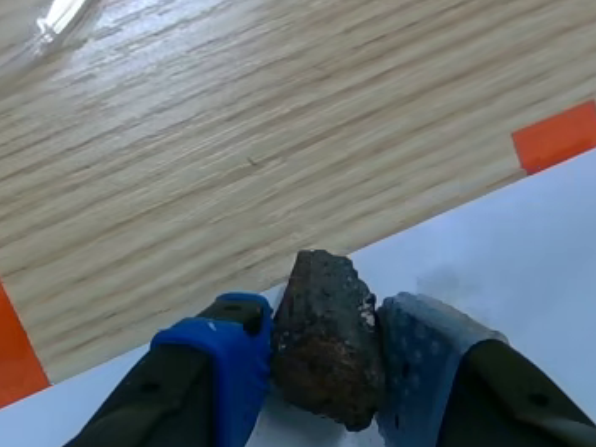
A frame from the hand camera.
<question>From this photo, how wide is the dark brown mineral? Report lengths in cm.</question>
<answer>2.0 centimeters.</answer>
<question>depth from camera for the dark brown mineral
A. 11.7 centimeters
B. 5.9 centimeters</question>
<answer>A. 11.7 centimeters</answer>
